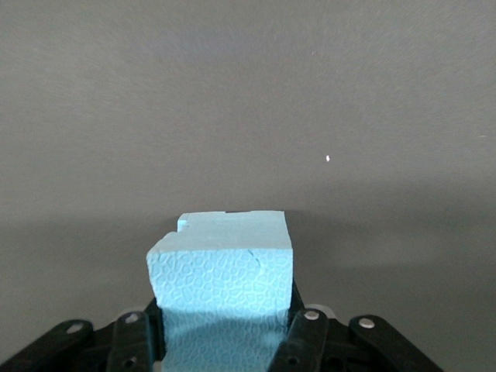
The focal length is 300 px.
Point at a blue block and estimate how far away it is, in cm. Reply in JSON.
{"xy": [221, 271], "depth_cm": 12.1}
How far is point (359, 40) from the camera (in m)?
0.174
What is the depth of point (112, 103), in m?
0.185
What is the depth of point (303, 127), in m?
0.183
